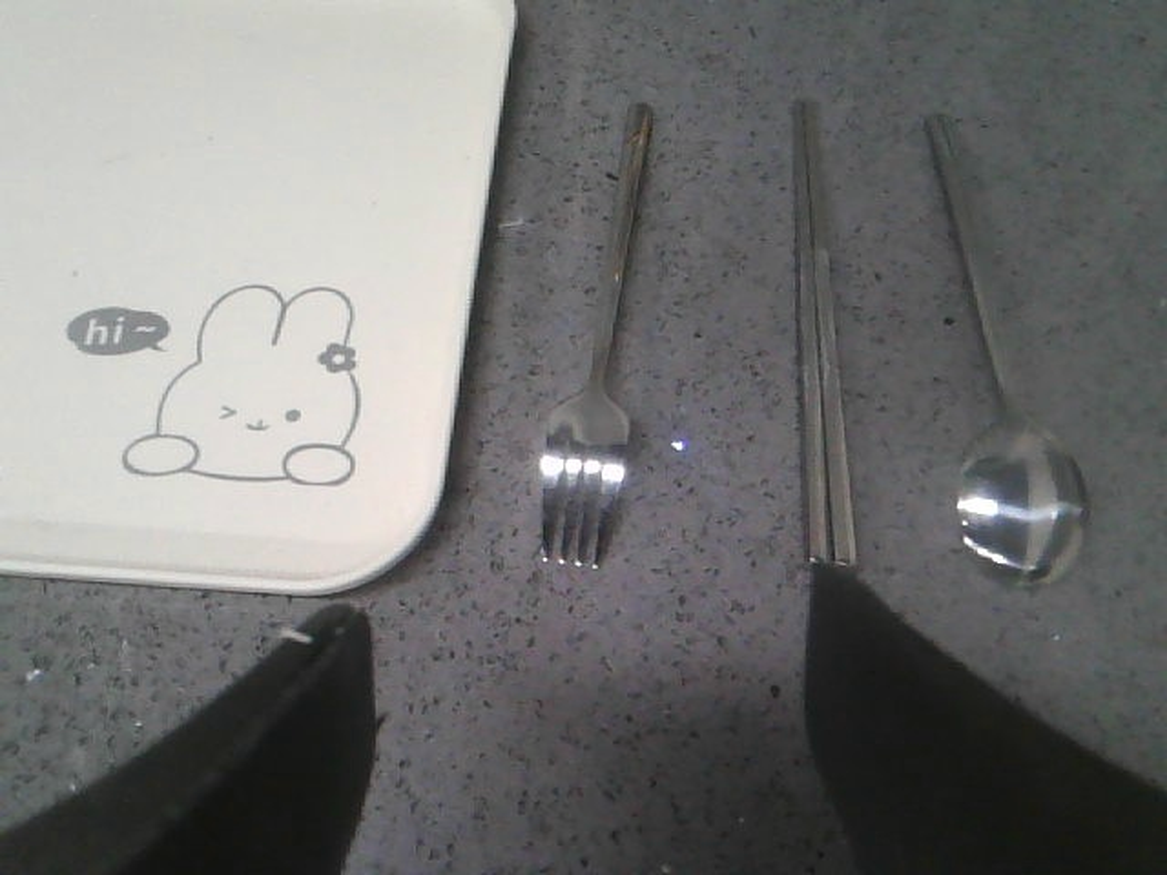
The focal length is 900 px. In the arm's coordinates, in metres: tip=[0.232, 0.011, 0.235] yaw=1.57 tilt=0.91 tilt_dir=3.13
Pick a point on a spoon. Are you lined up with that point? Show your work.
Spoon: pixel (1023, 509)
Going straight down, the gripper lands at: (596, 812)
Gap right in the image ≈ 0.125 m
Gap up in the image ≈ 0.078 m
Image right, in the arm's axes = (cos(yaw), sin(yaw)) = (cos(1.57), sin(1.57)) = (0.001, 1.000)
Image up, in the arm's axes = (-sin(yaw), cos(yaw)) = (-1.000, 0.001)
Move = gap right × image right + gap up × image up = 0.125 × (0.001, 1.000) + 0.078 × (-1.000, 0.001) = (-0.078, 0.125) m
Goal = tip + move = (0.232, 0.011) + (-0.078, 0.125) = (0.154, 0.136) m
Distance to move = √((-0.078)² + 0.125²) = 0.147 m
Lined up (within 0.02 m)? 0.147 ≥ 0.02, so no
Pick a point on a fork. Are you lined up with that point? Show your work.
Fork: pixel (580, 463)
Going straight down, the gripper lands at: (596, 812)
Gap right in the image ≈ -0.003 m
Gap up in the image ≈ 0.095 m
Image right, in the arm's axes = (cos(yaw), sin(yaw)) = (cos(1.57), sin(1.57)) = (0.001, 1.000)
Image up, in the arm's axes = (-sin(yaw), cos(yaw)) = (-1.000, 0.001)
Move = gap right × image right + gap up × image up = -0.003 × (0.001, 1.000) + 0.095 × (-1.000, 0.001) = (-0.095, -0.003) m
Goal = tip + move = (0.232, 0.011) + (-0.095, -0.003) = (0.137, 0.008) m
Distance to move = √((-0.095)² + (-0.003)²) = 0.095 m
Lined up (within 0.02 m)? 0.095 ≥ 0.02, so no
